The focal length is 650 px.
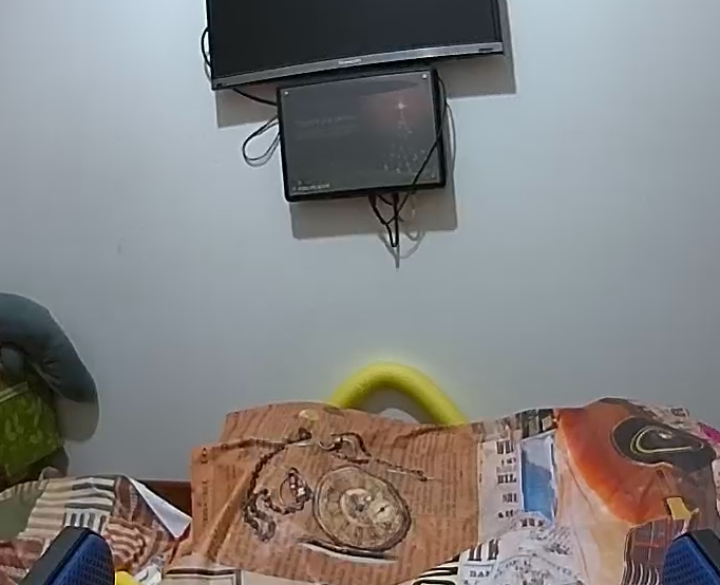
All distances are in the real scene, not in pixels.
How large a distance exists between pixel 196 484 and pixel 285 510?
143mm

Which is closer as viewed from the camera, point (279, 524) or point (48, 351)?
point (279, 524)

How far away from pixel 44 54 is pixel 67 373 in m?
0.982

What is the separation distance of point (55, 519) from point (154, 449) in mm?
726

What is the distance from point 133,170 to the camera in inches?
68.86

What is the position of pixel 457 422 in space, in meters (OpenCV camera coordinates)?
(0.247, 0.328, 1.618)

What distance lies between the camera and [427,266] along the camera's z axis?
1.626m

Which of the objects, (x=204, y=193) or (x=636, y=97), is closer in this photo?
(x=636, y=97)

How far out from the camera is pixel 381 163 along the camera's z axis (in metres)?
1.536

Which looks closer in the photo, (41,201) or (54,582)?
(54,582)

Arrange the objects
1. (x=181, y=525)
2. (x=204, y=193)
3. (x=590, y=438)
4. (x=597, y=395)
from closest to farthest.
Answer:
(x=590, y=438) → (x=181, y=525) → (x=597, y=395) → (x=204, y=193)

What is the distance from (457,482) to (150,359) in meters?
1.184

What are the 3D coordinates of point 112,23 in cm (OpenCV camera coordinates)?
(-72.2, -79.8, 170.3)

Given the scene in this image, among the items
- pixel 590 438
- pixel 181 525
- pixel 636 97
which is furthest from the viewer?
pixel 636 97

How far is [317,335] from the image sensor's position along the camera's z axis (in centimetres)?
170.9

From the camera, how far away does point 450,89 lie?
1.549 meters

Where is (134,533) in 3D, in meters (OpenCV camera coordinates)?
(-0.425, 0.441, 1.107)

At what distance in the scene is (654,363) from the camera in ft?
5.051

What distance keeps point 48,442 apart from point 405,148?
135.8 centimetres

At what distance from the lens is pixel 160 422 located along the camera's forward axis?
183.9 centimetres

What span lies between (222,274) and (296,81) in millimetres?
547

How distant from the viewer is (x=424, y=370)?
166.3cm

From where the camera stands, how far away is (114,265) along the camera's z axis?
1798 millimetres
